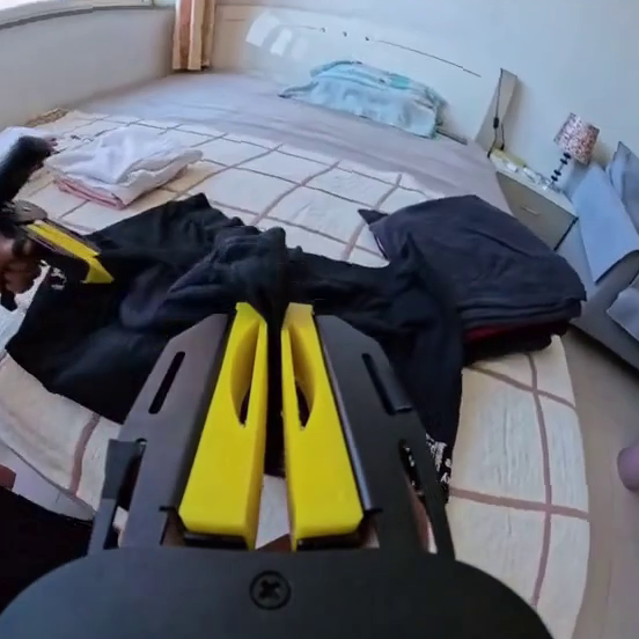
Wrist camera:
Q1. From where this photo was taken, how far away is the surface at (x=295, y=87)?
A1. 1593 mm

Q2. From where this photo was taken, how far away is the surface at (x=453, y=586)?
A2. 43 mm

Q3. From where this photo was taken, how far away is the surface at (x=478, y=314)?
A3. 442 mm

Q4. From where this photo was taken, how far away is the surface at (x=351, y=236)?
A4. 655 mm

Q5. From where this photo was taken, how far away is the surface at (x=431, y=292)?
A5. 487 mm

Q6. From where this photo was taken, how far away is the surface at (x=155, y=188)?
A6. 644 mm

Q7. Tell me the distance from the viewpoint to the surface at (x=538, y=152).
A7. 1791 mm

